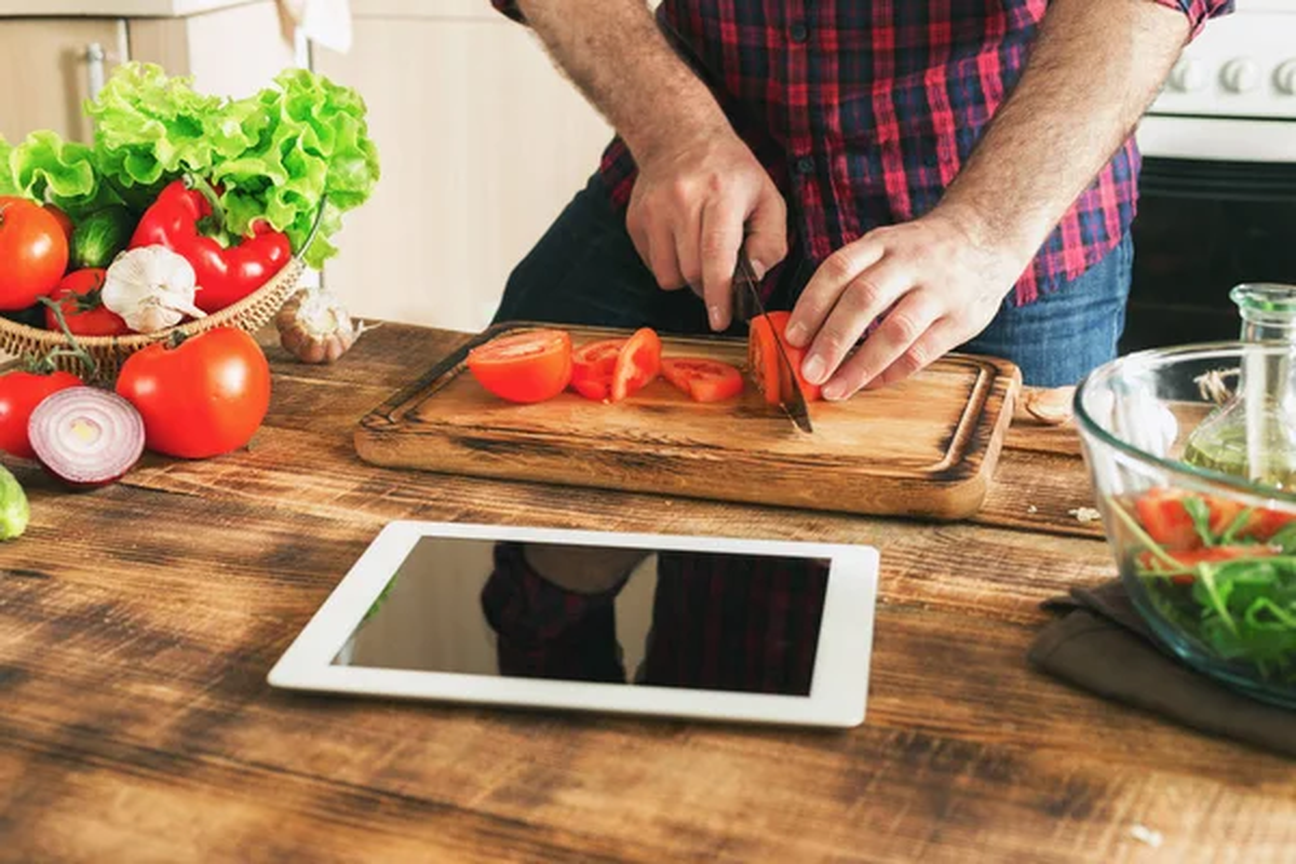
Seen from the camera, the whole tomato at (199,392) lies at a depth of 1.179 m.
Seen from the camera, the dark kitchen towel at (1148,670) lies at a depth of 0.961 m.
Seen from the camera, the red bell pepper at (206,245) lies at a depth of 1.254 m.
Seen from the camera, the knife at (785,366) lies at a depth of 1.237 m.
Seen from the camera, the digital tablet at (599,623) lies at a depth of 1.001 m.
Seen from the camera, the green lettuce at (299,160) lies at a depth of 1.288 m.
